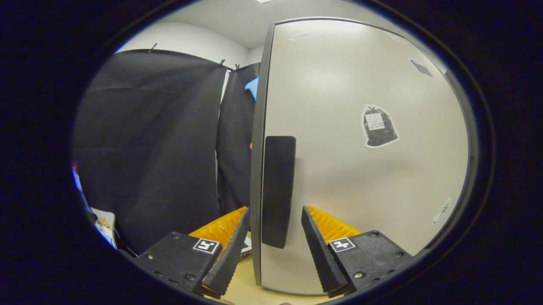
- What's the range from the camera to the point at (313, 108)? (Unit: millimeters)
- The estimated depth of the point at (313, 108) from the camera is 166 mm.
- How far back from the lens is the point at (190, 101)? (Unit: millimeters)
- The estimated depth of the point at (190, 101) from the camera is 700 mm.
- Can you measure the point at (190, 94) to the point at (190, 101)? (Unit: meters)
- The point at (190, 94) and the point at (190, 101) are 0.073 m apart.
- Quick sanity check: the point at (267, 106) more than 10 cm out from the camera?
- yes
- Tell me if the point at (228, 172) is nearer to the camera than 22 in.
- no
